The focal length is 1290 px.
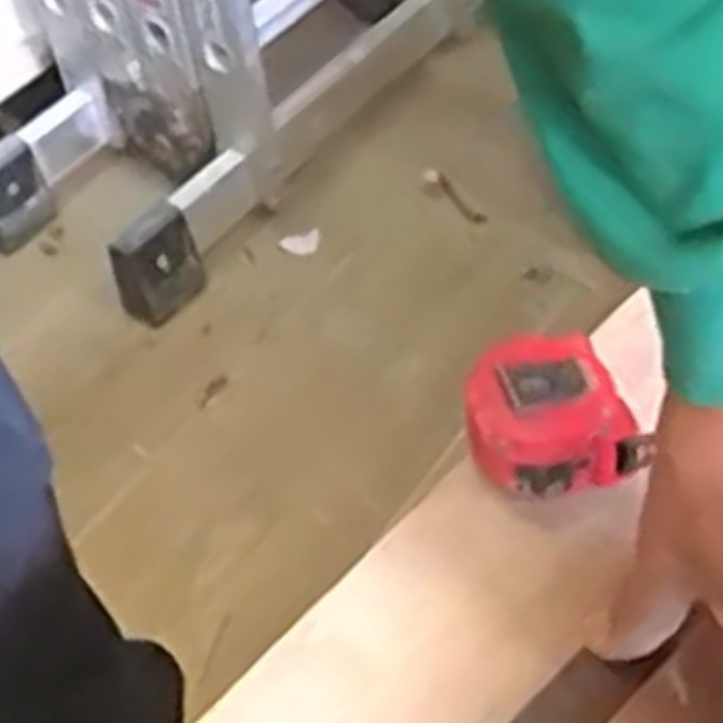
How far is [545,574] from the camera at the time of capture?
508mm

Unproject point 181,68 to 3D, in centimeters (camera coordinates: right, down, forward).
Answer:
(-16.0, -26.0, 114.5)

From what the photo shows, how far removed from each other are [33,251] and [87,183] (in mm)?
95

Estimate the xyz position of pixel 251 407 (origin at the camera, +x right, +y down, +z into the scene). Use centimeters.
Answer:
(-9.2, 3.8, 110.0)

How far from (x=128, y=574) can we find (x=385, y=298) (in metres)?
0.328

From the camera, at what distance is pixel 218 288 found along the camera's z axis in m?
1.201

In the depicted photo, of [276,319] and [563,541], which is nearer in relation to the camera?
[563,541]

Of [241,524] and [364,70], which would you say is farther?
[364,70]

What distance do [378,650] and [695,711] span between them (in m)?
0.122

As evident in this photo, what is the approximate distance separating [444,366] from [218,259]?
27.2 cm

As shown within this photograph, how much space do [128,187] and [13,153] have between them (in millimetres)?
117

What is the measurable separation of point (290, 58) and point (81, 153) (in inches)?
11.41

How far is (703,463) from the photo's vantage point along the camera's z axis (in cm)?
39.0

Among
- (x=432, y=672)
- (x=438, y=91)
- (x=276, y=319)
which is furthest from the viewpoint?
(x=438, y=91)

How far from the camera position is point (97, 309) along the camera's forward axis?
122.7 cm

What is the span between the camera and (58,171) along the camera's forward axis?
129.7 centimetres

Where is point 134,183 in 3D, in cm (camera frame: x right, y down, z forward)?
(-22.7, -17.9, 130.2)

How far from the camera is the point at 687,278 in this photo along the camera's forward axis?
36.4 cm

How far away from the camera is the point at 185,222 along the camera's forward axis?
1152 mm

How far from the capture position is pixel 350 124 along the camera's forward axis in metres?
1.337

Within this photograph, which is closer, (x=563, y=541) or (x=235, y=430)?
(x=563, y=541)

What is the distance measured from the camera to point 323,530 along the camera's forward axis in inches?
40.10

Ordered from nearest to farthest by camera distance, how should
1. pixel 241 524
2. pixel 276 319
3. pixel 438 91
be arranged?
pixel 241 524
pixel 276 319
pixel 438 91
